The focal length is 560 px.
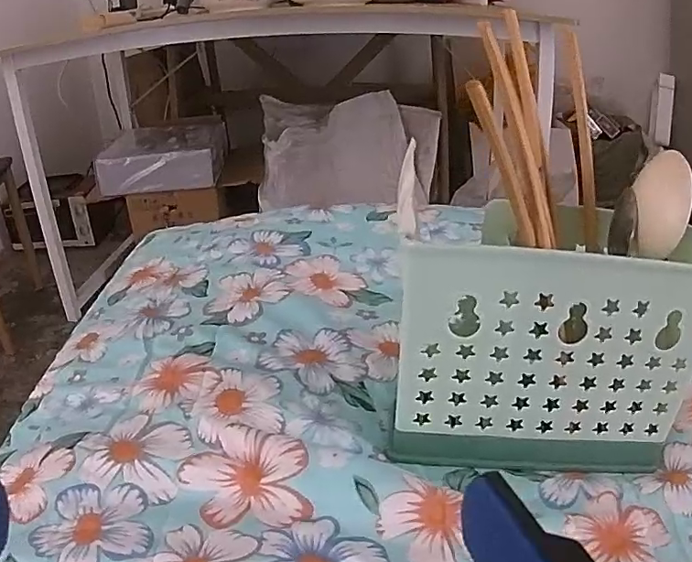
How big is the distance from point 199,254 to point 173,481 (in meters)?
0.279

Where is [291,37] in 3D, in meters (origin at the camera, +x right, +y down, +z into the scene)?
(-0.167, -0.902, 1.950)

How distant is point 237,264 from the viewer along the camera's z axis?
1.586ft

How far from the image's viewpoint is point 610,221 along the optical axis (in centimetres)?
29.4

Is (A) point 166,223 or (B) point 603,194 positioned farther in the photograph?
(B) point 603,194

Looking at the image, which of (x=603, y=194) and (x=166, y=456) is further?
(x=603, y=194)

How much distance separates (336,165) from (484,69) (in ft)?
2.704

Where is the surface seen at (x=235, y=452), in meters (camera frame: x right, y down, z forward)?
(-0.059, 0.094, 0.294)

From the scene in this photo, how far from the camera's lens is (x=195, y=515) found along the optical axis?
0.267m

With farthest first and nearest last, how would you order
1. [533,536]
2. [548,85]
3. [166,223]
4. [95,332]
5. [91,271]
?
[91,271] → [166,223] → [548,85] → [95,332] → [533,536]

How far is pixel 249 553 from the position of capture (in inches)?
9.76

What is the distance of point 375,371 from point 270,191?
3.475 ft

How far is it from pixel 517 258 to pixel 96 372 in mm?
297

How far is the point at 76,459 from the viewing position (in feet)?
0.919

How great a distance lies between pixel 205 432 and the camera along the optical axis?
304 mm

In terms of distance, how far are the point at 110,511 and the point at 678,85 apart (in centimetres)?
231.3

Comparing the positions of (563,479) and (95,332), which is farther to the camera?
(95,332)

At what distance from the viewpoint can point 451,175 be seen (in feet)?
5.777

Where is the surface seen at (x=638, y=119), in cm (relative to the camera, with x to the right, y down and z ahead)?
(121.8, -66.1, 201.3)

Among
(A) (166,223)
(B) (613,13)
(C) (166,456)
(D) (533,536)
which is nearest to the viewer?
(D) (533,536)

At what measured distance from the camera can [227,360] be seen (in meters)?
0.372

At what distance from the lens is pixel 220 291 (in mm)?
451

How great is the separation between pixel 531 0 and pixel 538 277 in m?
2.046
